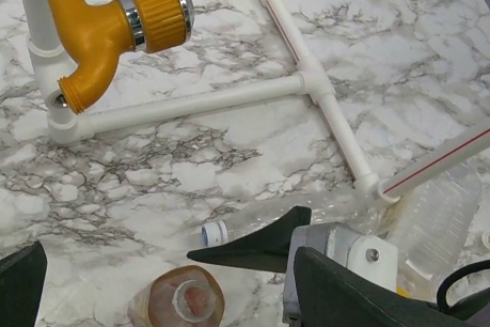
Which side edge of the image, right or left, would the orange tap reach if pushed sideways along the longest route out? -> right
From the viewpoint of someone looking back toward the camera, is the orange tap on their right or left? -> right
To focus on the orange tap instead of the white cap @ [214, 231], should a photographer set the lens farther or nearer? -> nearer
If the photo is trimmed a little at a time from the top, which of the orange tap or the white cap @ [214, 231] gets cut off first? -> the orange tap
